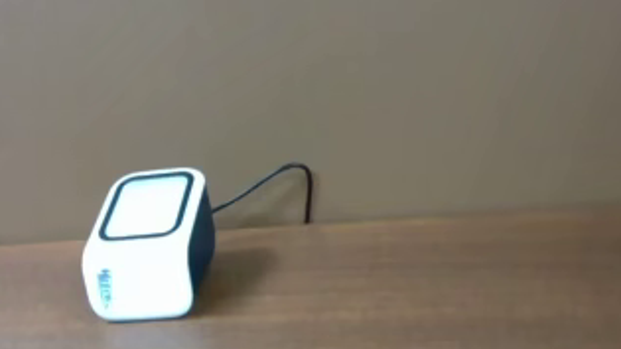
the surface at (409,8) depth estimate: 22.2 inches
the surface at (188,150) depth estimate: 25.5 inches
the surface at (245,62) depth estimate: 23.8 inches
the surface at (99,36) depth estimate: 24.4 inches
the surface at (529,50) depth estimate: 22.0 inches
